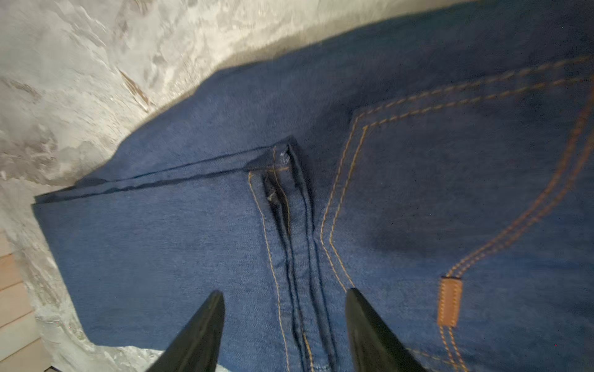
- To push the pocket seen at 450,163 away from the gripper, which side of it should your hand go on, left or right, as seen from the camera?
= left
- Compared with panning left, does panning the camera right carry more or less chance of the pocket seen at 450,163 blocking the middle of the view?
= more
